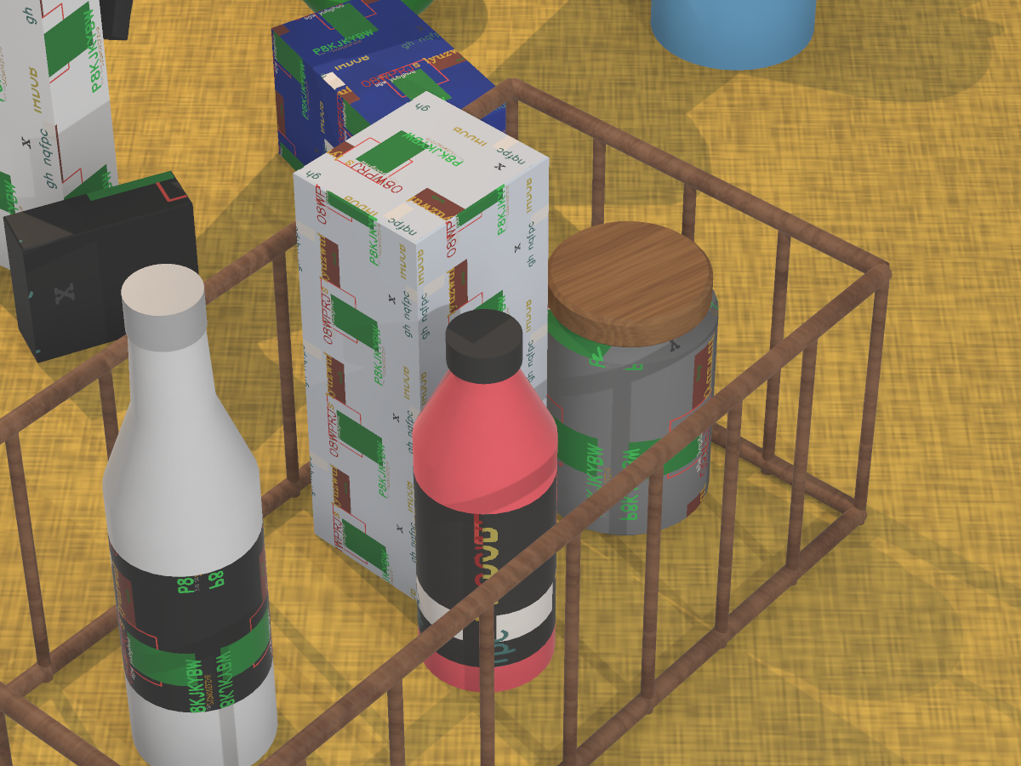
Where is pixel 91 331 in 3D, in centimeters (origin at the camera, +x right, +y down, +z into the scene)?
(-19.7, -2.4, 143.2)

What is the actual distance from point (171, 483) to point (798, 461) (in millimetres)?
281

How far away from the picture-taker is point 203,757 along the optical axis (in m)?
1.224

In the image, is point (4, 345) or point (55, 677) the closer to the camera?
point (55, 677)

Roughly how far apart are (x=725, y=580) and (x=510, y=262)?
16.0 centimetres

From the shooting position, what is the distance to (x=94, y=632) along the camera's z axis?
128.3cm

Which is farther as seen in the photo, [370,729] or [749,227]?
[749,227]

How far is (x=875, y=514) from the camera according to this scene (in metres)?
1.351

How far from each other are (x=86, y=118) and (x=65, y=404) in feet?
0.438

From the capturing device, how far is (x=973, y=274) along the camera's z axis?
58.27 inches

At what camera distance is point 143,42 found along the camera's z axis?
5.352 feet

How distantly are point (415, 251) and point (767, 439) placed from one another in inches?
9.65

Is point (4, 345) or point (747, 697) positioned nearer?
point (747, 697)

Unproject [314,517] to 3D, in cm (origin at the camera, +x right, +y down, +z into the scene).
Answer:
(-8.6, 5.9, 133.4)

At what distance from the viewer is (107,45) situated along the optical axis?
1629 millimetres

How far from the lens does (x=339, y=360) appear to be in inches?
49.48

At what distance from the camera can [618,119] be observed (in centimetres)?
157.7
